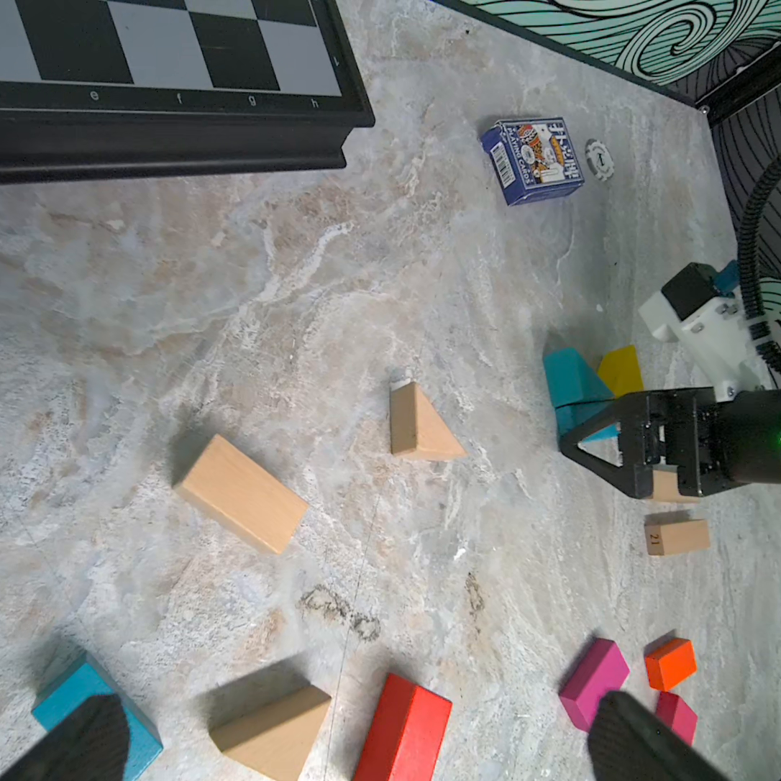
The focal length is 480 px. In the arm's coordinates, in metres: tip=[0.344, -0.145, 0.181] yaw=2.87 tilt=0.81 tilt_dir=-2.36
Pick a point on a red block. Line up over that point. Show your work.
Red block: pixel (403, 741)
Spot straight below the gripper: (198, 616)
Gap right in the picture ~ 0.106 m
Gap up in the picture ~ -0.063 m
Picture right, in the arm's axes = (cos(yaw), sin(yaw)) = (cos(2.87), sin(2.87)) = (-0.963, 0.268)
Picture up, in the arm's axes = (-sin(yaw), cos(yaw)) = (-0.268, -0.963)
Move = gap right * picture right + gap up * picture up = 0.106 * (-0.963, 0.268) + (-0.063) * (-0.268, -0.963) = (-0.085, 0.089) m
Goal = tip + move = (0.344, -0.145) + (-0.085, 0.089) = (0.259, -0.056) m
Length of the move = sqrt((-0.085)**2 + 0.089**2) = 0.123 m
Lined up before moving (within 0.02 m)? 0.123 >= 0.02, so no
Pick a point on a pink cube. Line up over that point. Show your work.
Pink cube: pixel (600, 675)
Spot straight below the gripper: (198, 616)
Gap right in the picture ~ 0.285 m
Gap up in the picture ~ -0.054 m
Picture right, in the arm's axes = (cos(yaw), sin(yaw)) = (cos(2.87), sin(2.87)) = (-0.963, 0.268)
Picture up, in the arm's axes = (-sin(yaw), cos(yaw)) = (-0.268, -0.963)
Move = gap right * picture right + gap up * picture up = 0.285 * (-0.963, 0.268) + (-0.054) * (-0.268, -0.963) = (-0.260, 0.128) m
Goal = tip + move = (0.344, -0.145) + (-0.260, 0.128) = (0.084, -0.017) m
Length of the move = sqrt((-0.260)**2 + 0.128**2) = 0.290 m
Lined up before moving (within 0.02 m)? 0.290 >= 0.02, so no
